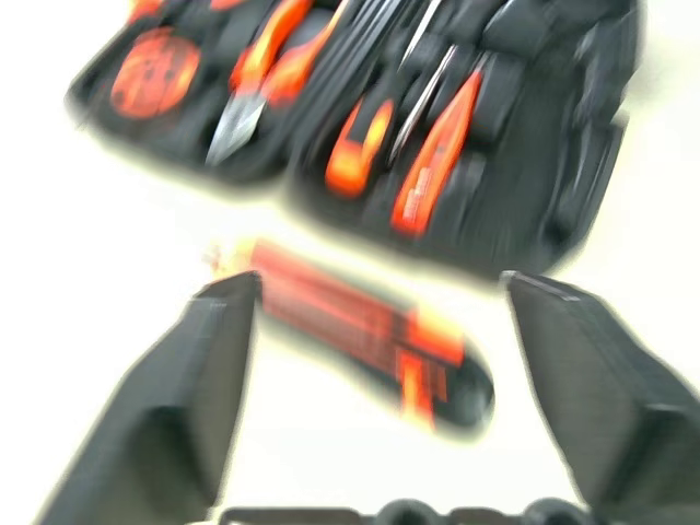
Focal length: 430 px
Is it the case that the spot at 73,351 is closer to the camera than the spot at 93,236? (yes/no) Yes
Camera-to-spot at 88,281 range? No need to be exact. Use a full sentence. Along the camera's viewing axis, the spot at 88,281 is 21 cm out.
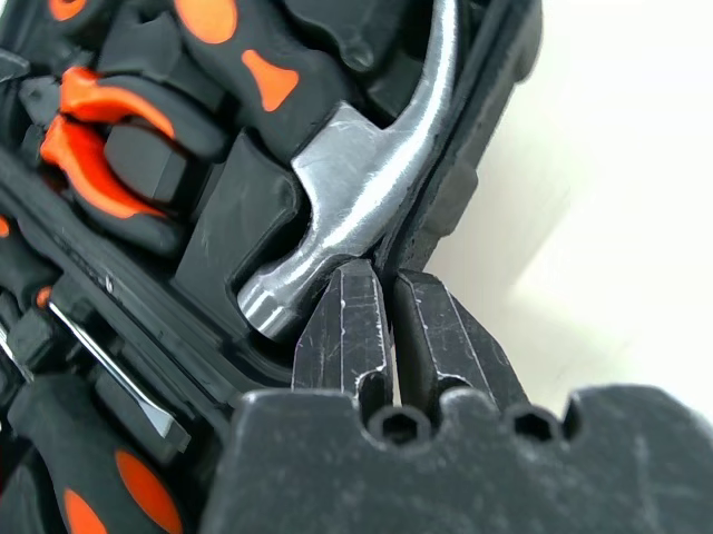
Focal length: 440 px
Is it the case that the spot at 373,294 is closer to the camera than the spot at 174,83? (yes/no) Yes
Camera-to-spot at 143,282 range? No need to be exact. Use a full sentence. Along the camera's viewing axis, the spot at 143,282 is 11 cm out.
